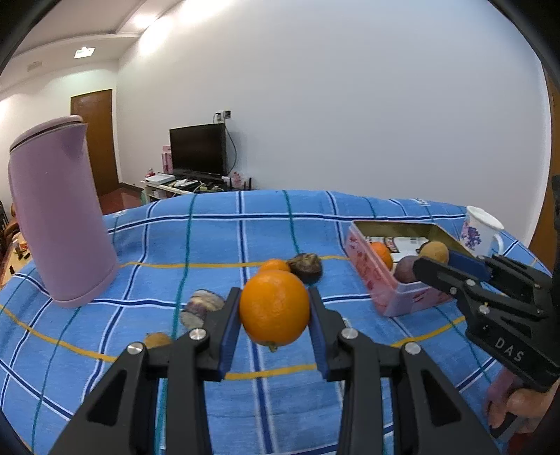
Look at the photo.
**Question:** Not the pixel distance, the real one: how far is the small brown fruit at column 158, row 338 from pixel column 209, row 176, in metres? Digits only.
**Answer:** 1.74

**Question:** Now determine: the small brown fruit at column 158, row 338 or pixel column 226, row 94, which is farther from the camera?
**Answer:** pixel column 226, row 94

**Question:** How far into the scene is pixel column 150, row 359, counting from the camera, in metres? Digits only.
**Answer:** 0.06

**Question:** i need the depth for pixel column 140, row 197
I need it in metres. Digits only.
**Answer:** 2.89

